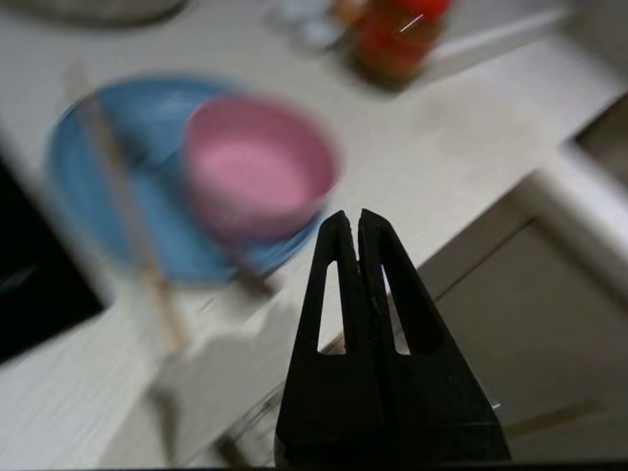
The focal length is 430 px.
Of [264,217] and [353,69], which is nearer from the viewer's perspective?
[264,217]

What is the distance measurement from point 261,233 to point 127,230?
0.293 ft

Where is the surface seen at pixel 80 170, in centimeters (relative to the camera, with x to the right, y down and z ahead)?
(-16.3, -4.5, 30.1)

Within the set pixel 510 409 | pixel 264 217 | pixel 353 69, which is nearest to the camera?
pixel 264 217

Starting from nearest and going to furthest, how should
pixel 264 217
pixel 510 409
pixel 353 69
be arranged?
pixel 264 217
pixel 353 69
pixel 510 409

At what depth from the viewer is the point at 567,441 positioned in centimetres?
73.2

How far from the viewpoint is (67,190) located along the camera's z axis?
0.955 feet

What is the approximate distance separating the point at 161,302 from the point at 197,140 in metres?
0.117

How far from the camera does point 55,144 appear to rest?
306 mm

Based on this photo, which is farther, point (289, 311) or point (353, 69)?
point (353, 69)

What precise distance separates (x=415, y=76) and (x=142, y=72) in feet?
0.952

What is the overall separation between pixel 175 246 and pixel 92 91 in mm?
151

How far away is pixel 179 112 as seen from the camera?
0.357m

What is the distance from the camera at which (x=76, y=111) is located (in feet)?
1.067

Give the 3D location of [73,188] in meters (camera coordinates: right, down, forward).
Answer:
(-0.163, -0.032, 0.293)

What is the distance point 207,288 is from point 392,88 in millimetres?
324

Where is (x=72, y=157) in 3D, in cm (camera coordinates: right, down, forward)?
(-17.0, -5.5, 30.4)

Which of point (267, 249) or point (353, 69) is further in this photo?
point (353, 69)

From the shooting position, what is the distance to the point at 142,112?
0.345m

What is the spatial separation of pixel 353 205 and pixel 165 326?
181 millimetres

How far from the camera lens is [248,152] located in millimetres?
338

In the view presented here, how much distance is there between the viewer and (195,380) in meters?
0.250

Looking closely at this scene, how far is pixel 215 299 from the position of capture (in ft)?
0.912
